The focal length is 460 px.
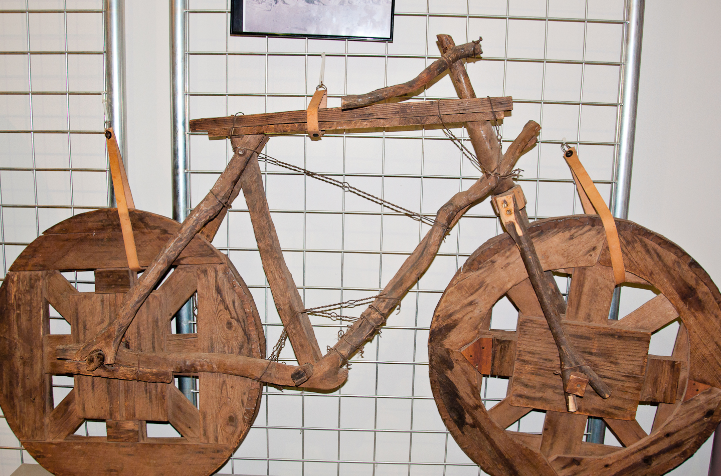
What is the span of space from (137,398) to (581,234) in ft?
4.06

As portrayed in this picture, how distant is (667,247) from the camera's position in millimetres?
1140

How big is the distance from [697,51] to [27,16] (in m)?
1.85

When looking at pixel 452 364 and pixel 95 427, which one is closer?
pixel 452 364

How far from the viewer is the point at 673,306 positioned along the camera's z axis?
1.16m

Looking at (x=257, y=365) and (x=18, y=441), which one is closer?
(x=257, y=365)

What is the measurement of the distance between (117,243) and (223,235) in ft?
0.91

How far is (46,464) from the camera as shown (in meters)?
1.26

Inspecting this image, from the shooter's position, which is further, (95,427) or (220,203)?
(95,427)

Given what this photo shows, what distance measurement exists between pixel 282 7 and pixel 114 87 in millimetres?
522

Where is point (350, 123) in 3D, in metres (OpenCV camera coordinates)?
(-0.02, -0.28, 1.12)

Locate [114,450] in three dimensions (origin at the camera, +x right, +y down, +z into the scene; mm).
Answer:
(-673, 582, 1253)

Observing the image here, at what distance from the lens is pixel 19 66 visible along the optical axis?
1.33 m

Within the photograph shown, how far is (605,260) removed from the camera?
3.79ft

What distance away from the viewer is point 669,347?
4.39ft

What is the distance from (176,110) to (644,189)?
1344 millimetres

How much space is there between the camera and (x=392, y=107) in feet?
3.62

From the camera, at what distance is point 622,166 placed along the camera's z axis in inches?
50.2

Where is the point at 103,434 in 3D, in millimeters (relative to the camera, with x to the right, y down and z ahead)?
(-795, 608, 1416)

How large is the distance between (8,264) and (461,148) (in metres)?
1.38

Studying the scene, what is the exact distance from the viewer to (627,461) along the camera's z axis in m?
1.20
